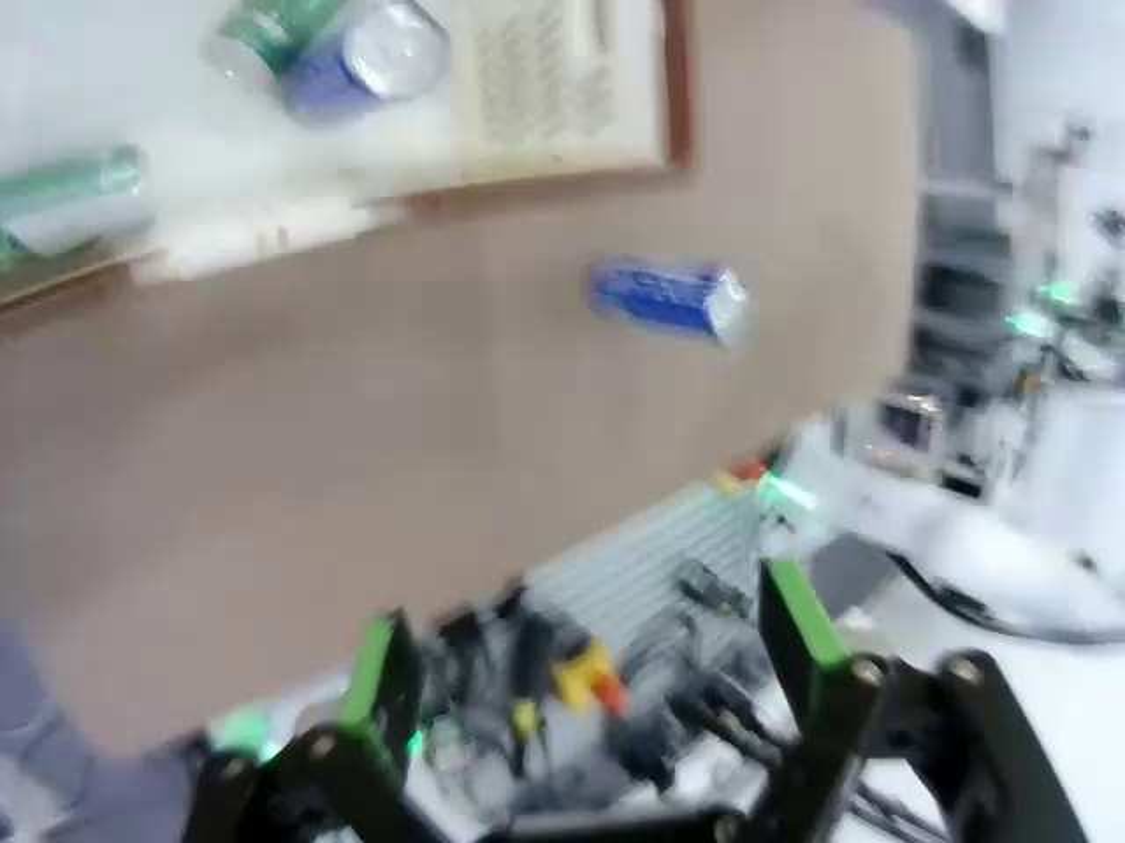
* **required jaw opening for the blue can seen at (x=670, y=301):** 4.7 cm.
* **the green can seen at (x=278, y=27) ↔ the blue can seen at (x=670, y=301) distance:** 32.9 cm.
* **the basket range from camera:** 26.4 cm.
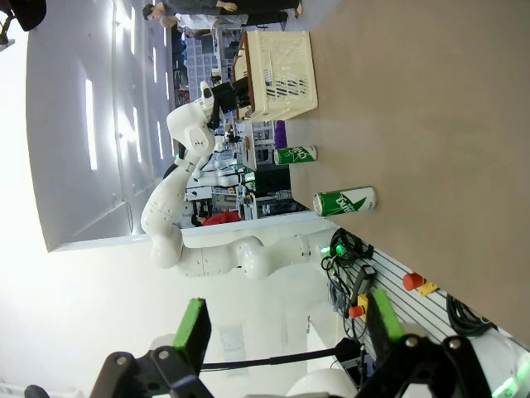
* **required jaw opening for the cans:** 4.9 cm.
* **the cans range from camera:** 61.6 cm.
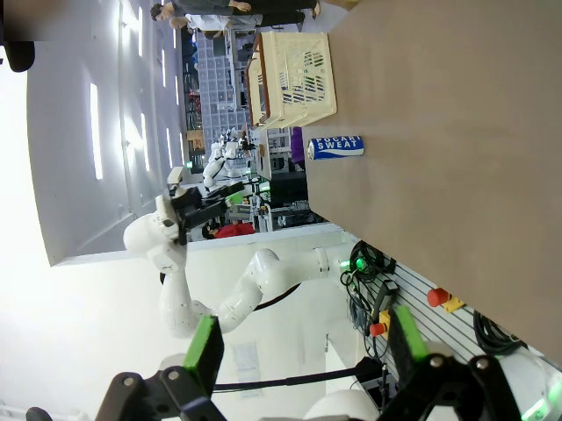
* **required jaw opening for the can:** 5.0 cm.
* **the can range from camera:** 72.1 cm.
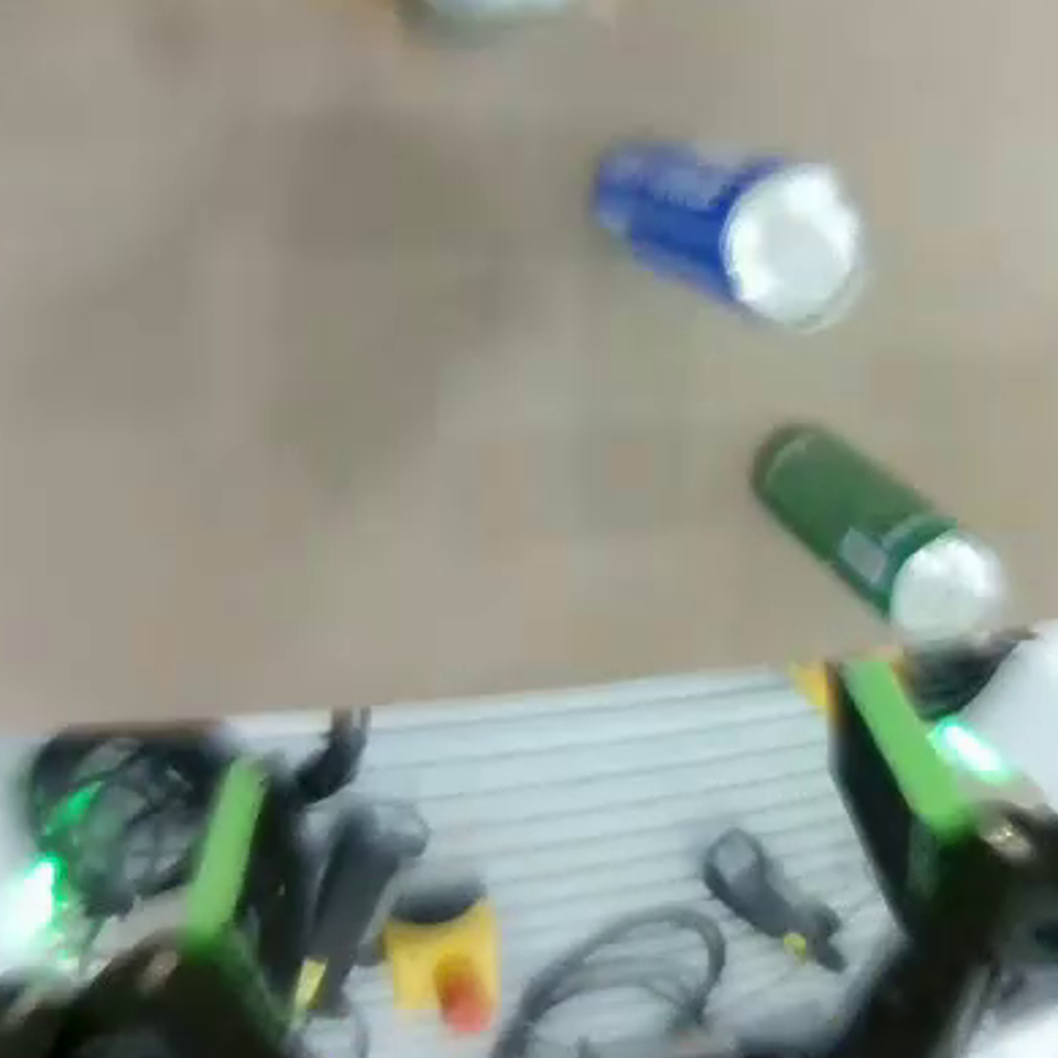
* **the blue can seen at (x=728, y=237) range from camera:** 28.9 cm.
